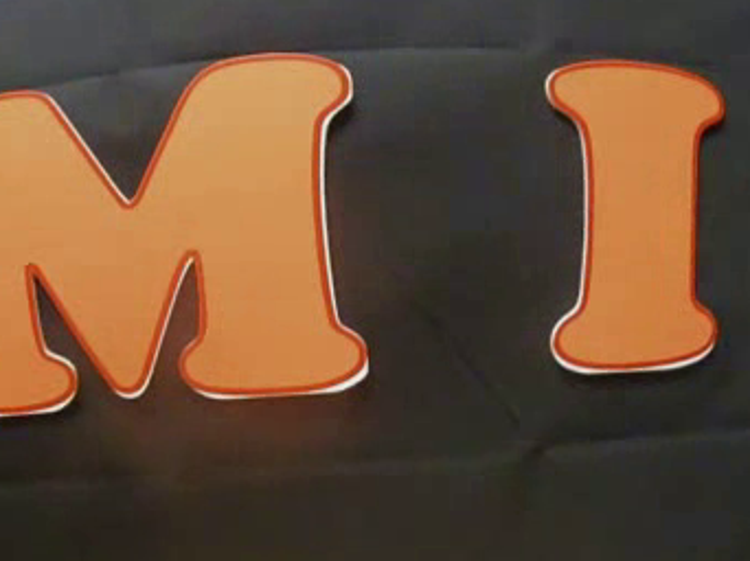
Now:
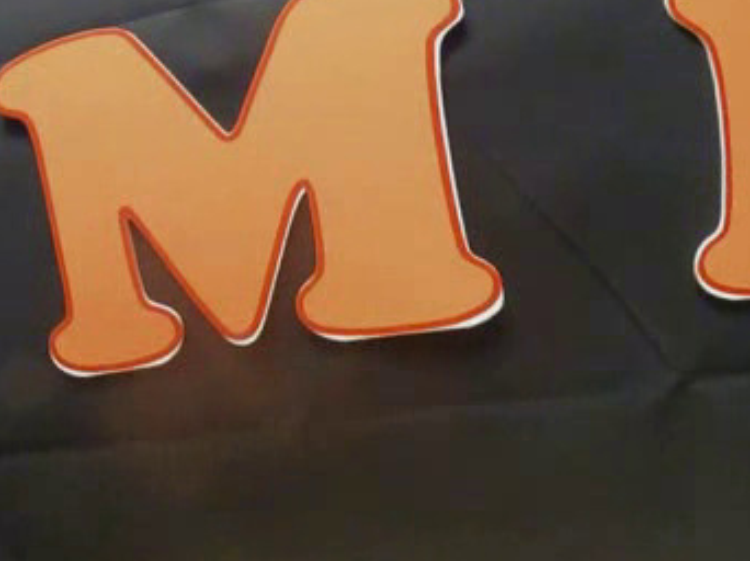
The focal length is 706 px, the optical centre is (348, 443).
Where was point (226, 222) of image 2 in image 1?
[121, 284]
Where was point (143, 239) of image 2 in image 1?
[46, 295]
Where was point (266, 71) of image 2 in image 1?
[167, 144]
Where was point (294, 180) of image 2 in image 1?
[185, 249]
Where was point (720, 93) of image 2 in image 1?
[589, 177]
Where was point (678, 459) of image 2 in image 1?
[533, 518]
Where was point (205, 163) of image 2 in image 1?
[106, 227]
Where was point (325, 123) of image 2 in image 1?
[216, 197]
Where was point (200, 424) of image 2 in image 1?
[90, 467]
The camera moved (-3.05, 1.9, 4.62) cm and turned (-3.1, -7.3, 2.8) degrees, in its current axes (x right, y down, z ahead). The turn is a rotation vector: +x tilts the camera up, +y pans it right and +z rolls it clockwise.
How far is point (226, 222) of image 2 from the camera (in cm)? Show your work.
Match in image 1: (121, 284)
Lens distortion: too large to triangulate
Estimated depth ≈ 48.7 cm
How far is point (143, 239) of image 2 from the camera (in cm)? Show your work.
Match in image 1: (46, 295)
Lens distortion: too large to triangulate
Estimated depth ≈ 49.5 cm
